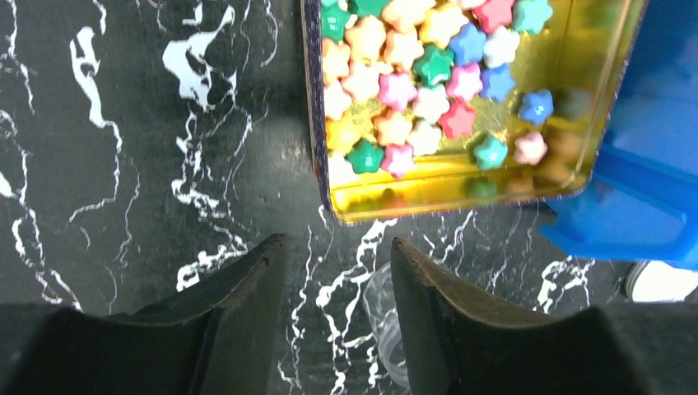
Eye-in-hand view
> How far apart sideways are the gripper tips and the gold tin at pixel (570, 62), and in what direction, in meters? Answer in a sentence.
To be in line with the gold tin, the fingertips should slide 0.148 meters to the right.
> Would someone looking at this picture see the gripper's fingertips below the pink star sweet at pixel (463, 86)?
Yes.
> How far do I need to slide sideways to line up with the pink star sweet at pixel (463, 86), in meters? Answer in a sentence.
The left/right gap between the gripper fingers and the pink star sweet at pixel (463, 86) measures 0.076 meters to the right.
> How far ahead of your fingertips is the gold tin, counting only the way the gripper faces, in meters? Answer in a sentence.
The along-axis distance from the fingertips to the gold tin works out to 0.130 meters.
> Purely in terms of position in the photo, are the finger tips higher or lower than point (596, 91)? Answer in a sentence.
The finger tips are lower in the photo.
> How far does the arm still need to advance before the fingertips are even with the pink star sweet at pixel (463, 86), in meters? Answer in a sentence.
The forward offset of the pink star sweet at pixel (463, 86) from the gripper's fingertips along the tool axis is 0.109 meters.
